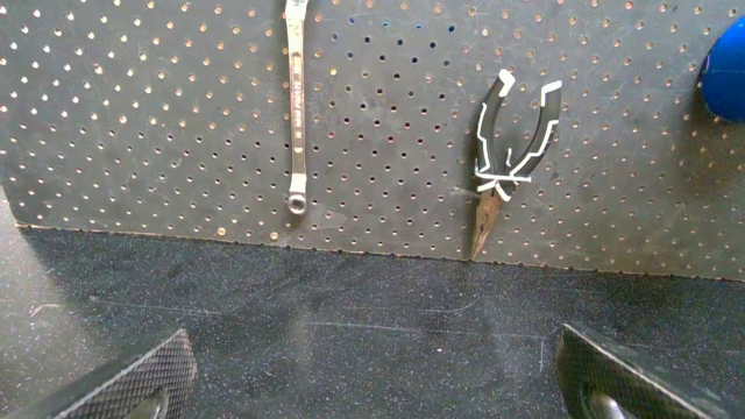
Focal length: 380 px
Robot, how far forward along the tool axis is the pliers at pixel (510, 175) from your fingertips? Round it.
Approx. 22 cm
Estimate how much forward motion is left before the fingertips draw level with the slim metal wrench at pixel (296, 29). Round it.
Approx. 23 cm
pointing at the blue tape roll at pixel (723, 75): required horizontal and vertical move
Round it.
26 cm right, 4 cm up
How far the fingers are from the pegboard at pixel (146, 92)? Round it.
Approx. 32 cm
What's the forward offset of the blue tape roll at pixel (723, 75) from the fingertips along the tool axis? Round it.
Approx. 25 cm
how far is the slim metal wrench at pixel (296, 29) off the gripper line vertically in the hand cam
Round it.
7 cm up
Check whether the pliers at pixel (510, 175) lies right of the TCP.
Yes
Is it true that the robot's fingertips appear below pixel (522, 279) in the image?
Yes
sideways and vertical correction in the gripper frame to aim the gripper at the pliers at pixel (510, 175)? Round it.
10 cm right, 4 cm down
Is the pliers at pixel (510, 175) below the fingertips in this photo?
No
